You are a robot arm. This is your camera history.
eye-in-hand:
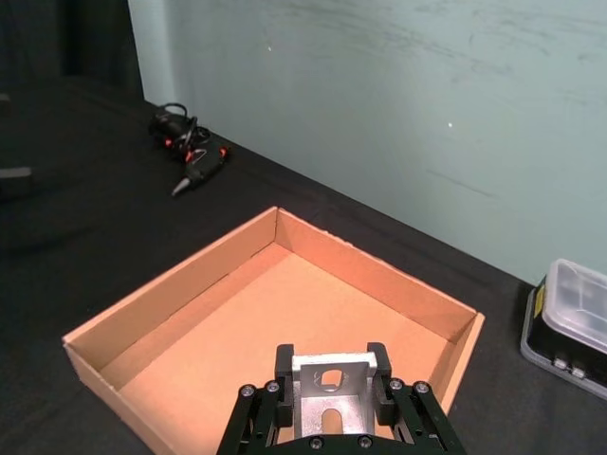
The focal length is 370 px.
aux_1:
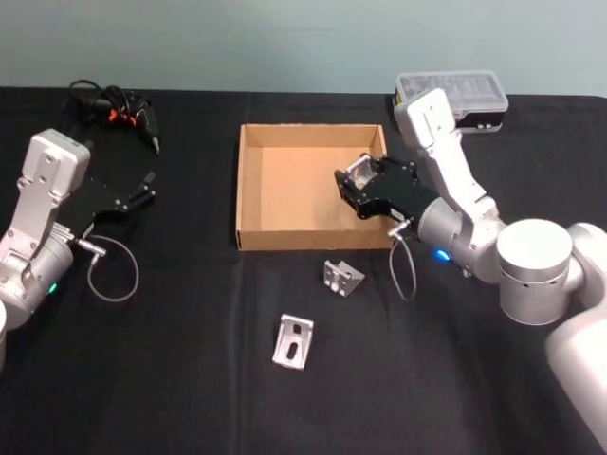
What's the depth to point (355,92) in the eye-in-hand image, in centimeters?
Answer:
69.1 centimetres
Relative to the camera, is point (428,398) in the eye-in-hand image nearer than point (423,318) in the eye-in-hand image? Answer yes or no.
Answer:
Yes
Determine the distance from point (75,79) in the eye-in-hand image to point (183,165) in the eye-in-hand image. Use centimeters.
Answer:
37.3 centimetres
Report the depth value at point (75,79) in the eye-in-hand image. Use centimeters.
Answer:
66.3 centimetres
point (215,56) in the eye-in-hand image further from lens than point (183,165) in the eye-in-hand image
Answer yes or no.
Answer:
Yes
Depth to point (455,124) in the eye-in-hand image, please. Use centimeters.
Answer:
60.8 centimetres
